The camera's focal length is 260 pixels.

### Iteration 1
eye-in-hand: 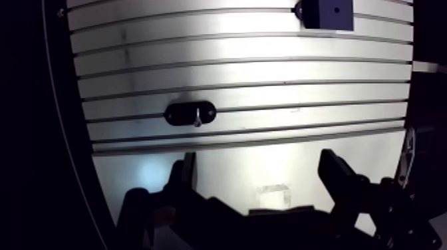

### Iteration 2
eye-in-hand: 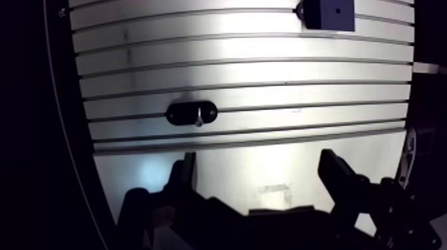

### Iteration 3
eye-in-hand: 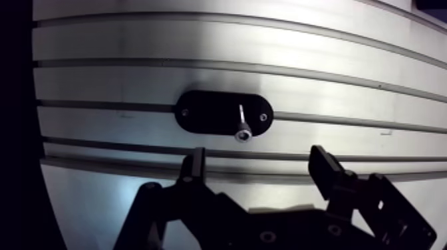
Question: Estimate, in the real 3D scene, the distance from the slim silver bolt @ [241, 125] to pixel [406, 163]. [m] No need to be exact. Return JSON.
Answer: {"answer_m": 0.28}

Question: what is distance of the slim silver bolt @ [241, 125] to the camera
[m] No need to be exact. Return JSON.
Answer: {"answer_m": 0.23}

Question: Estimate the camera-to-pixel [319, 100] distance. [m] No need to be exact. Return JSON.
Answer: {"answer_m": 0.27}

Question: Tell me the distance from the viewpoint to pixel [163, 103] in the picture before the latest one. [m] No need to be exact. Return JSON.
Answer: {"answer_m": 0.51}

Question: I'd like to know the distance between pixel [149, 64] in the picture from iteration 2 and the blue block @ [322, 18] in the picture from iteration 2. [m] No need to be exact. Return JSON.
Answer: {"answer_m": 0.34}

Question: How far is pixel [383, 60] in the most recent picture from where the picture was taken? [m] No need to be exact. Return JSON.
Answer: {"answer_m": 0.25}

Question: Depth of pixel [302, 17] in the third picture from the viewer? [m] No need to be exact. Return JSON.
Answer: {"answer_m": 0.24}

